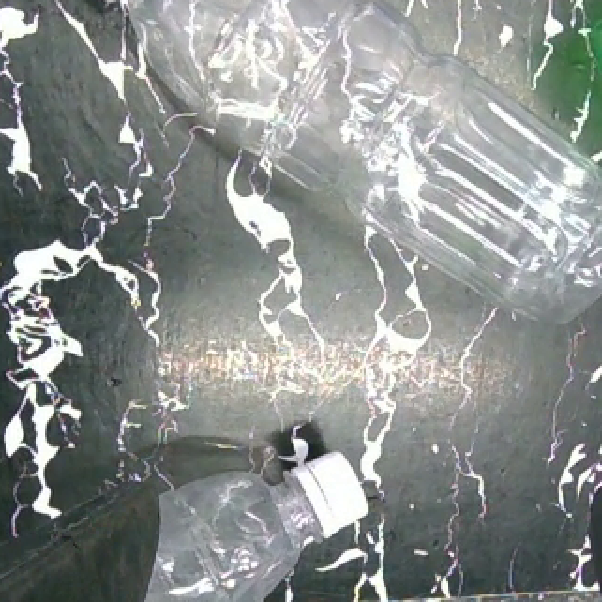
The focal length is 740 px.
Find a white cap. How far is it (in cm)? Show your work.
Pixel: (331, 482)
Opposite edges: (314, 459), (349, 524)
Span in the image = √((349 - 314)² + (524 - 459)²) = 74 px
True span ≈ 2.9 cm
Depth = focal length · true span / span in the image = 740 · 2.9 / 74 = 29.0 cm
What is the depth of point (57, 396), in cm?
28.3
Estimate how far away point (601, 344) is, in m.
0.350
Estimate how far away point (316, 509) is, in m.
0.288
